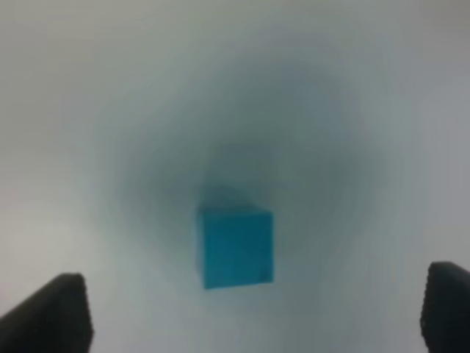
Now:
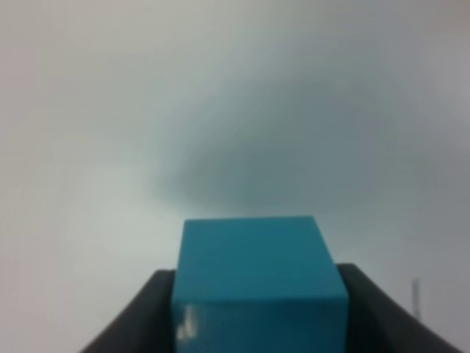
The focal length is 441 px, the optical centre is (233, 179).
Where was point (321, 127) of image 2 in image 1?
[190, 112]
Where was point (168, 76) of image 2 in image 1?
[76, 69]
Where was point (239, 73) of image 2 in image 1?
[131, 70]
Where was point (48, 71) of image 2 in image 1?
out of view
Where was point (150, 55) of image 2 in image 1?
[62, 53]
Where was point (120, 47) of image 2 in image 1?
[40, 46]
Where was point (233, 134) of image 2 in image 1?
[126, 114]
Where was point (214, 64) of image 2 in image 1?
[111, 62]
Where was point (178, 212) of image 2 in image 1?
[82, 172]
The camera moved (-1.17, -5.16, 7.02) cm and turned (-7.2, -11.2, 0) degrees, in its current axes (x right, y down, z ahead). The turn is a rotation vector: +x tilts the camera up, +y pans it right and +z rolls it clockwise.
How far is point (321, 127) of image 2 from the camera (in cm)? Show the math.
Match in image 1: (190, 112)
Lens distortion: small
With the camera's turn undone = (190, 112) rotated by (7.2, 11.2, 0) degrees = (277, 54)
Disparity in y = 54 - 127 = -73 px
Pixels from centre = 54 - 179 = -125 px
Depth = (focal length · move down - pixels from centre · move ahead) / disparity = (441 · (-5.16) - (-125) · 7.02) / (-73) = (-2275.56 - (-877.5)) / (-73) = -1398.06 / (-73) = 19.2 cm
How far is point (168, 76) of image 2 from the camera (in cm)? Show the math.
Match in image 1: (76, 69)
Lens distortion: small
With the camera's turn undone = (76, 69) rotated by (7.2, 11.2, 0) degrees = (164, 15)
Disparity in y = 15 - 76 = -61 px
Pixels from centre = 15 - 179 = -164 px
Depth = (focal length · move down - pixels from centre · move ahead) / disparity = (441 · (-5.16) - (-164) · 7.02) / (-61) = (-2275.56 - (-1151.28)) / (-61) = -1124.28 / (-61) = 18.4 cm
